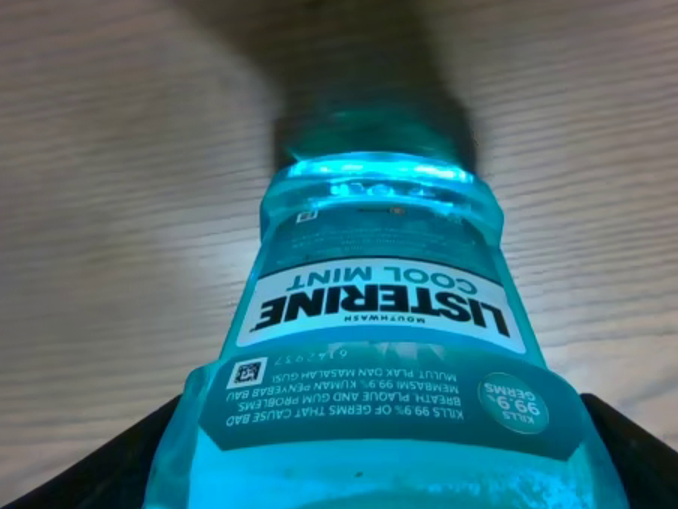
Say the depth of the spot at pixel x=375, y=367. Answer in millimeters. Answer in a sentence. The spot at pixel x=375, y=367 lies at roughly 70 millimeters from the camera.
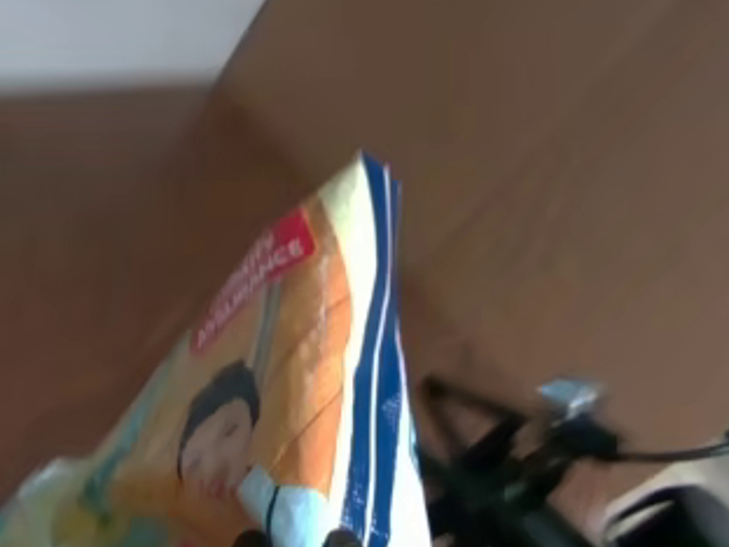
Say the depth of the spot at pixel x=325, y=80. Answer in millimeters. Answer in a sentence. The spot at pixel x=325, y=80 lies at roughly 1055 millimeters from the camera.
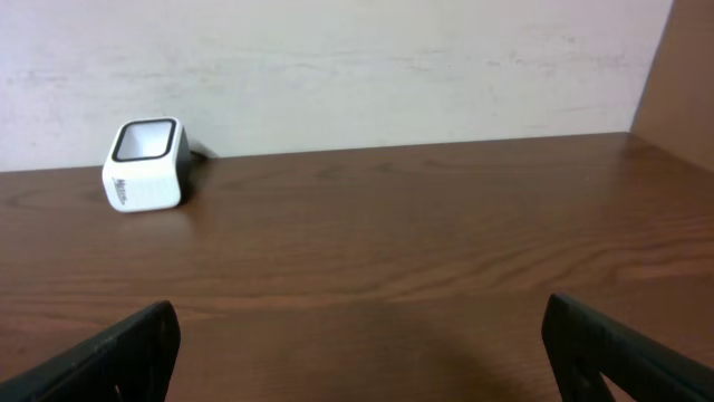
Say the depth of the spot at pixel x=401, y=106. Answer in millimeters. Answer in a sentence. The spot at pixel x=401, y=106 lies at roughly 588 millimeters from the camera.
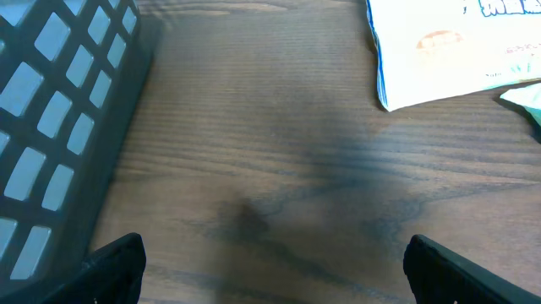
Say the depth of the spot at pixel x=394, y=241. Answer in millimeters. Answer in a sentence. The spot at pixel x=394, y=241 lies at roughly 169 millimeters from the camera.
